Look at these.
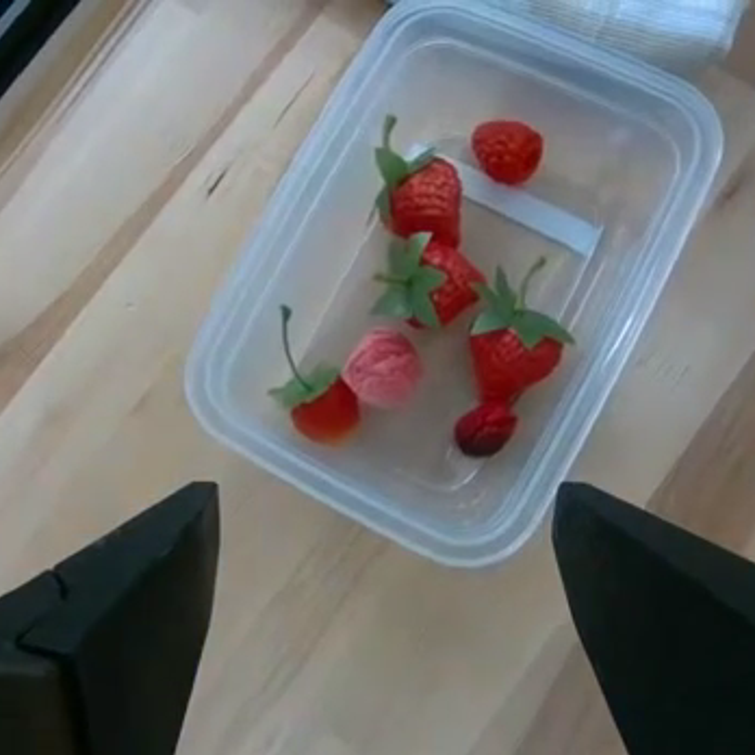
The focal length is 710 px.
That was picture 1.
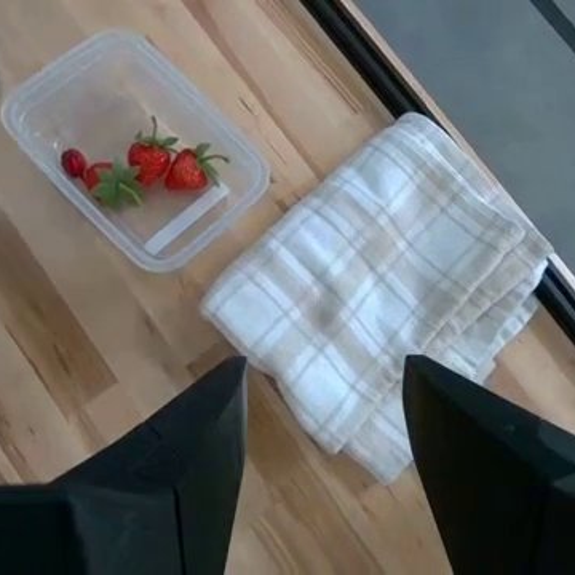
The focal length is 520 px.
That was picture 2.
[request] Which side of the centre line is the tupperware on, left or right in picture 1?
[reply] Right
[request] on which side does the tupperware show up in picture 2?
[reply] Left
